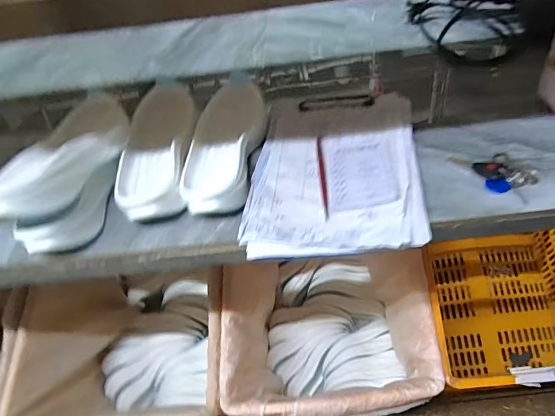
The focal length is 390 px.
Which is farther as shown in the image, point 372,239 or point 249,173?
point 249,173

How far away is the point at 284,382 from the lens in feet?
3.589

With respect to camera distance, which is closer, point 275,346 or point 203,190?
point 203,190

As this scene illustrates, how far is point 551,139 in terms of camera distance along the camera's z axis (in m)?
0.500

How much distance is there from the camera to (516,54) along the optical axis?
0.648m

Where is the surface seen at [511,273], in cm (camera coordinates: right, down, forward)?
(76.3, 21.2, 116.8)

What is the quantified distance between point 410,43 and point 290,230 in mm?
473

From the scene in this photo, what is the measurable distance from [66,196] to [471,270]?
1.120 meters

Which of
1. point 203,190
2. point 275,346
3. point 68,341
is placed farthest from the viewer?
point 275,346

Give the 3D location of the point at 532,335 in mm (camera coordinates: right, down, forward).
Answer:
(784, 388, 1068)

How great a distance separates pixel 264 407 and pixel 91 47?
86.1cm

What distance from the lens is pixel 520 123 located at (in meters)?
0.546

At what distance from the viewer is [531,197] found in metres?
0.437

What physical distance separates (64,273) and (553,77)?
71.1 cm

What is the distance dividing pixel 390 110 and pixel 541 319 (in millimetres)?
950

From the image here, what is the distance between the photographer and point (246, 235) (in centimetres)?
47.6

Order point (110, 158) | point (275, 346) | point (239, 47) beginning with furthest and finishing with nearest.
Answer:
point (275, 346), point (239, 47), point (110, 158)

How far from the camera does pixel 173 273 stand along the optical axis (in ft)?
4.391

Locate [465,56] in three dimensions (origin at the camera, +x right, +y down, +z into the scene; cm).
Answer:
(33.3, -26.6, 68.6)

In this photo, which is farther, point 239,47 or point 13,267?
point 239,47

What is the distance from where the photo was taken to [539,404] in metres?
1.051

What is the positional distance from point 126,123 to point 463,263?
1.038 m

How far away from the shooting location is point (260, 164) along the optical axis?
569 millimetres
